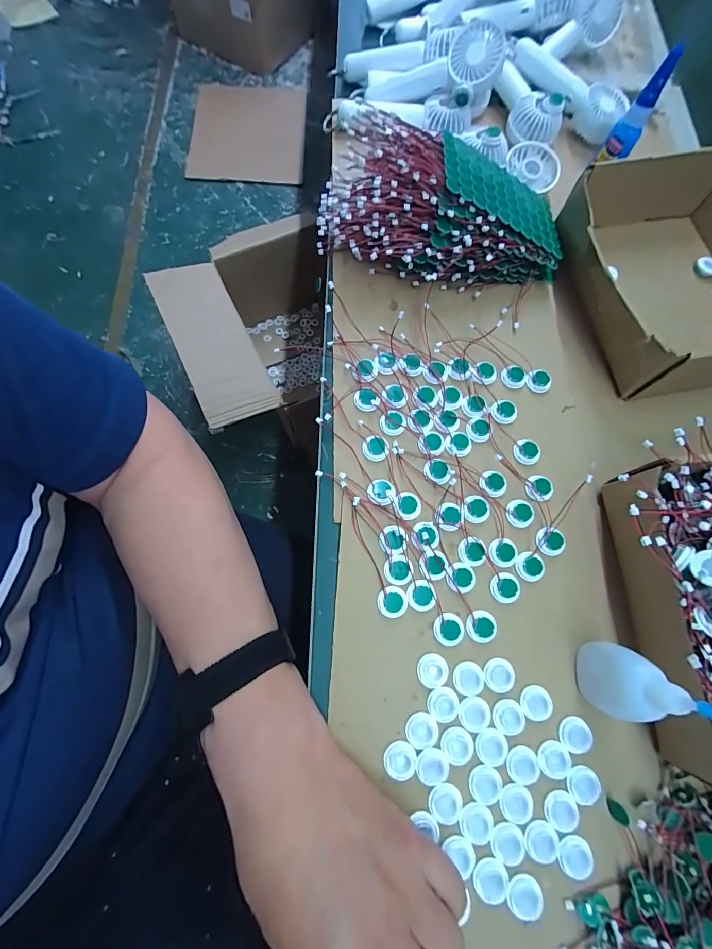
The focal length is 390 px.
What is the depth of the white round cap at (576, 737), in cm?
27.8
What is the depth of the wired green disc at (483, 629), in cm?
29.5
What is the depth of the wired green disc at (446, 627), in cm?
29.3
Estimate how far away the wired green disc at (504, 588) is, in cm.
30.3
